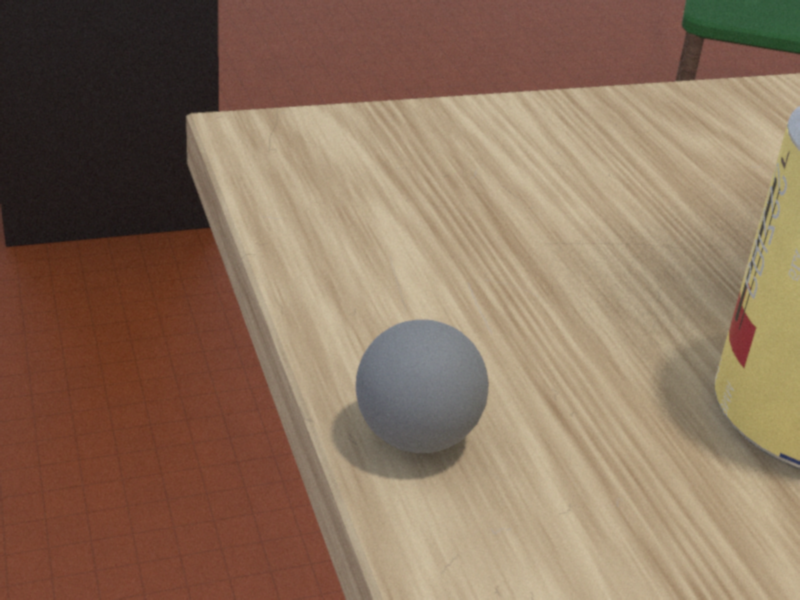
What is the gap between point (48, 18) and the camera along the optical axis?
1.95 meters

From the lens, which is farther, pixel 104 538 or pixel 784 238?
pixel 104 538

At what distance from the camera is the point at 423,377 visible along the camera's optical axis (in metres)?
0.37

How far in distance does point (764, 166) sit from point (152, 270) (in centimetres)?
166.6

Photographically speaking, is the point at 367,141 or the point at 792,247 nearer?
the point at 792,247

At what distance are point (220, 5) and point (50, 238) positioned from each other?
124.6 centimetres

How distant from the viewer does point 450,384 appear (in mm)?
367

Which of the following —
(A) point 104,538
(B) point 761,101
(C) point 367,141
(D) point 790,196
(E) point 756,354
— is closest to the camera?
(D) point 790,196

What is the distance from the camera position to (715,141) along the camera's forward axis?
604 mm

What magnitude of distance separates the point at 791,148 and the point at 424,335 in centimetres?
12.5

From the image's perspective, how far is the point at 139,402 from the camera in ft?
6.01

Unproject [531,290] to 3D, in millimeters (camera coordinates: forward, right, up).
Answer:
(478, 52, 4)

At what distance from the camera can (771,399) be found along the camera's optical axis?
15.39 inches

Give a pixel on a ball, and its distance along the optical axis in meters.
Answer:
(422, 386), 0.365 meters

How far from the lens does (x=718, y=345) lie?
0.46m

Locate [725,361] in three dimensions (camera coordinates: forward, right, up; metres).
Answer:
(0.415, 0.112, -0.021)

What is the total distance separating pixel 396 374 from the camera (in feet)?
1.21

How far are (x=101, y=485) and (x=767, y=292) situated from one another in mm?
1425
